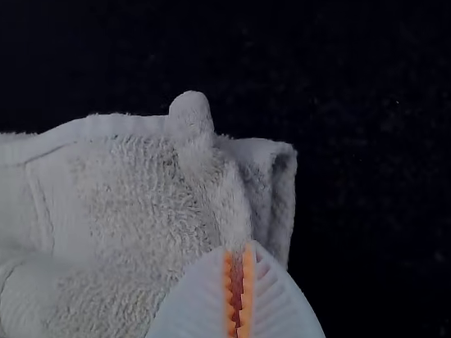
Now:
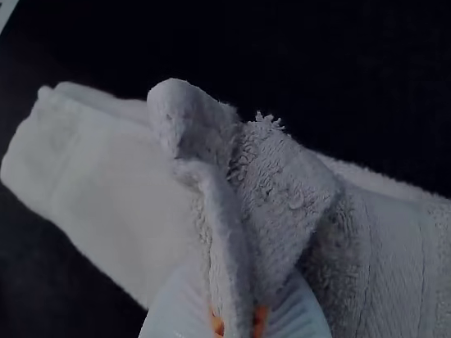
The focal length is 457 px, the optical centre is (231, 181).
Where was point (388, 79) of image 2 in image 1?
out of view
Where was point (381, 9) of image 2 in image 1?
out of view
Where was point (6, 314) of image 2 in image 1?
out of view
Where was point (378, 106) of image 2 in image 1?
out of view
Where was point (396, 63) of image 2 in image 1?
out of view
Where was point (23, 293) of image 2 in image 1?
out of view
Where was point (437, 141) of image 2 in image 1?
out of view
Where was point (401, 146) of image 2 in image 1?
out of view
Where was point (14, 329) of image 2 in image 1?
out of view
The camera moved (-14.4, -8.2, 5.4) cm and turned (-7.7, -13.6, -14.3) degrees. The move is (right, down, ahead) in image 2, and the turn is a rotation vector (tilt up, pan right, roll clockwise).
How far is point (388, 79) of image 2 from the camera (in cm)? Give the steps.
In image 1: out of view, so can't triangulate
Depth by eye ≈ 19.1 cm
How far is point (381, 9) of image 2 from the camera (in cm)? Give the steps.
In image 1: out of view, so can't triangulate
Depth by eye ≈ 20.1 cm
